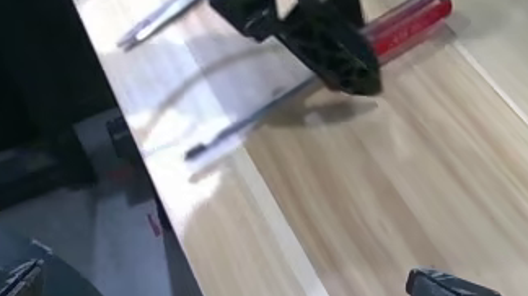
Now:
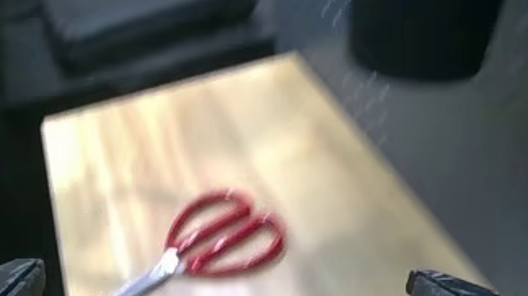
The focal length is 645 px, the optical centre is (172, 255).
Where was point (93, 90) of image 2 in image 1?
out of view
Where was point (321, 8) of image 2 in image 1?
out of view
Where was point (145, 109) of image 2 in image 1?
out of view
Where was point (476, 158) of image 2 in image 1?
out of view
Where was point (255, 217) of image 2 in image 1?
out of view
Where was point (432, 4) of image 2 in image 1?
out of view
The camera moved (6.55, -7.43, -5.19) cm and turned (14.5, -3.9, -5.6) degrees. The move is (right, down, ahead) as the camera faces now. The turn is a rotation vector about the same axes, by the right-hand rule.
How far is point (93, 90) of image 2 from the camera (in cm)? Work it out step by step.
Match in image 1: out of view, so can't triangulate
Depth by eye ≈ 97.6 cm
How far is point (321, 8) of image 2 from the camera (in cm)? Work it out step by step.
Match in image 1: out of view, so can't triangulate
Depth by eye ≈ 61.8 cm
